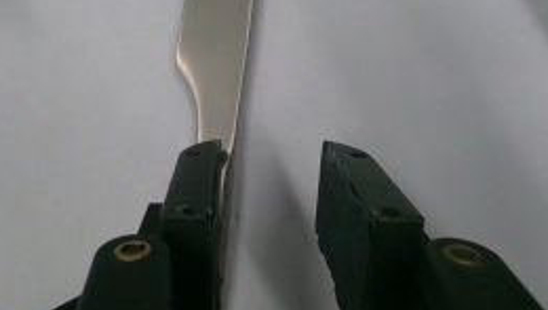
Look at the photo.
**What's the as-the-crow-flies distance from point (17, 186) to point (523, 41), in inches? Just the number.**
5.9

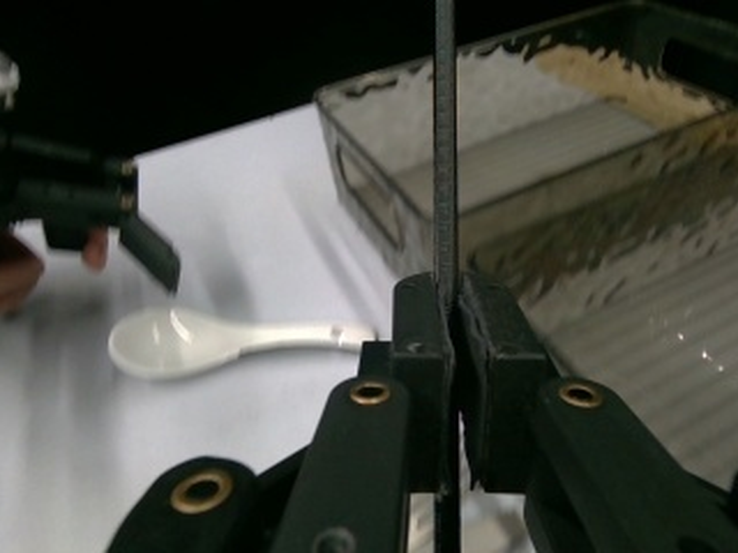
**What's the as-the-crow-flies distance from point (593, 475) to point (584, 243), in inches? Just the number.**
7.1

